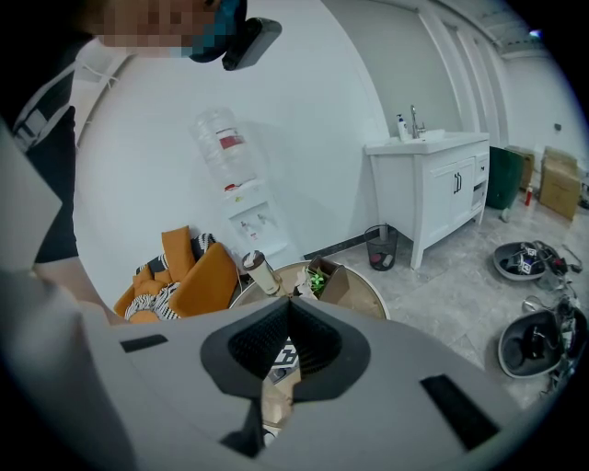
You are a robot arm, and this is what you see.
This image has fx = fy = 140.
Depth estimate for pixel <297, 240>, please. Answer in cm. 119.3 centimetres
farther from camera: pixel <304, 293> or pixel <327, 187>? pixel <327, 187>
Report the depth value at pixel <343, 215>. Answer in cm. 110.4 centimetres
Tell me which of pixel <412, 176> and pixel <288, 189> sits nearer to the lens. pixel <412, 176>
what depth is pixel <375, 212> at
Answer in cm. 109.7 centimetres
